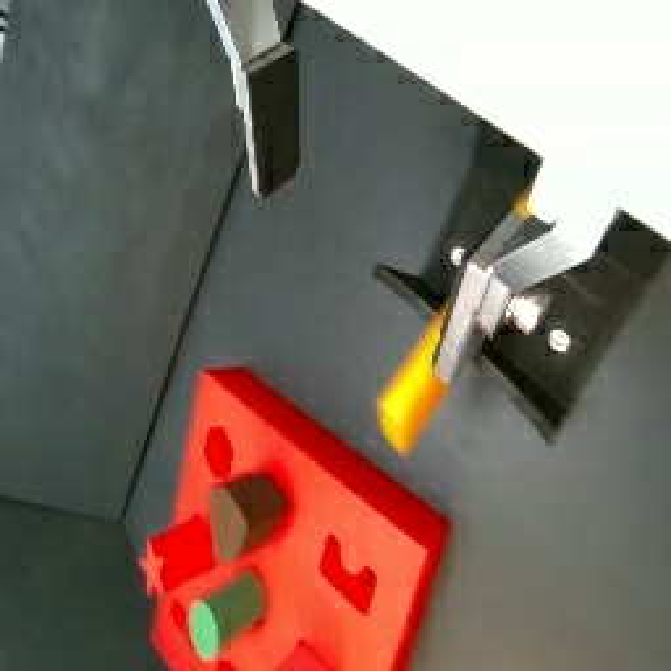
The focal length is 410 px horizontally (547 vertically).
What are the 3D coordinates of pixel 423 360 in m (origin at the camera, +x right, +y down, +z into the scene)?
(0.045, 0.008, 0.196)

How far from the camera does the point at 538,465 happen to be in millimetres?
267

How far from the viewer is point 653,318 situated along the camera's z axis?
23.4 cm

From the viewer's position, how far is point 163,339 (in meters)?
0.460

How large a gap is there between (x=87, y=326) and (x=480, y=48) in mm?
469

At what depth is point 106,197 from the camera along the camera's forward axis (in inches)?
15.73

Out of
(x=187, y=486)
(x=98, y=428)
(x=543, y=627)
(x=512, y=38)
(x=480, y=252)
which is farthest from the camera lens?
(x=98, y=428)

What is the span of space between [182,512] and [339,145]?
0.294m

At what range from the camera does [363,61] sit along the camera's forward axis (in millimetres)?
339

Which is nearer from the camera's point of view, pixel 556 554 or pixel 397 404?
pixel 397 404

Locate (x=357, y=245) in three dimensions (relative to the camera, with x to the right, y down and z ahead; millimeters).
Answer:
(25, -58, 342)

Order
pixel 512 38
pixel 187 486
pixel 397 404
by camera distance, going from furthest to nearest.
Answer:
pixel 187 486 > pixel 397 404 > pixel 512 38

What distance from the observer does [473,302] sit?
10.9cm

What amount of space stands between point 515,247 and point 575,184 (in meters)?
0.017

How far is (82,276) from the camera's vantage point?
1.385 feet

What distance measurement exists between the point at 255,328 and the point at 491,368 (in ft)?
0.793

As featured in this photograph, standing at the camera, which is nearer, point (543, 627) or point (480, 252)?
point (480, 252)

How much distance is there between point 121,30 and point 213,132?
0.096m

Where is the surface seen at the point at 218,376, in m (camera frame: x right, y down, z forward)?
(-0.100, 0.026, 0.375)

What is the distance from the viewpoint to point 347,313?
348mm

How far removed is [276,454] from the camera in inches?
12.83

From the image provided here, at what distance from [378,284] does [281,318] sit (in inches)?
4.06

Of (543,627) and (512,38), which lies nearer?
(512,38)
